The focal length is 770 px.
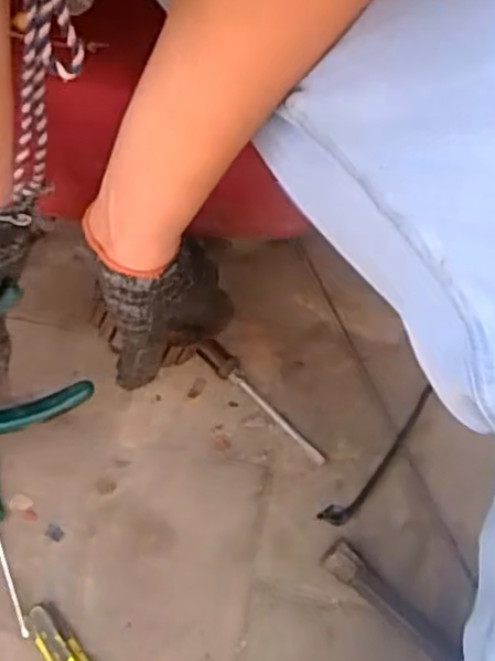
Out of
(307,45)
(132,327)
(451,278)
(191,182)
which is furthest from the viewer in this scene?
(132,327)

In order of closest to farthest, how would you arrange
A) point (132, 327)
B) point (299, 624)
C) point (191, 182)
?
point (191, 182)
point (132, 327)
point (299, 624)

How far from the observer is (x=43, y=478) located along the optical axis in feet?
1.872

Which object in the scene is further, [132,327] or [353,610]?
[353,610]

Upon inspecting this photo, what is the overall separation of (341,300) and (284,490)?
0.163m

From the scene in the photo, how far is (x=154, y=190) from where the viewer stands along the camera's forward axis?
1.321ft

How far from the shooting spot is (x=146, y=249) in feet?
1.395

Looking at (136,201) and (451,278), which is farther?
(136,201)

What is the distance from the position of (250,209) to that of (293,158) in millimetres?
166

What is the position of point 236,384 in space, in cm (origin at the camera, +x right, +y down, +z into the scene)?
(-0.9, 4.3, 62.0)

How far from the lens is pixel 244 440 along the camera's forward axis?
0.609 m

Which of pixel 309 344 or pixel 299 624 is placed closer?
pixel 299 624

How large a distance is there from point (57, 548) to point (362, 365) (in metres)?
0.272

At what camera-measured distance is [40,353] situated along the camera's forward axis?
60.4cm

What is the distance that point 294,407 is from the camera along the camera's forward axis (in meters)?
0.615

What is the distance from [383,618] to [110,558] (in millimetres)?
194

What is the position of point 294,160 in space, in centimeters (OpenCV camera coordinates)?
(2.4, -8.6, 39.0)

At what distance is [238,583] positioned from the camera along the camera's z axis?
557mm

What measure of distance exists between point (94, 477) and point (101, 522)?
0.034 m

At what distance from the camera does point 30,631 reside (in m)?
0.522

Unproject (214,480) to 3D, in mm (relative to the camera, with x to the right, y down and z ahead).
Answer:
(-25, 113, 588)

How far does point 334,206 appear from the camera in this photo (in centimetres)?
37.3

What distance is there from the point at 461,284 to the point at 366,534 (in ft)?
1.038
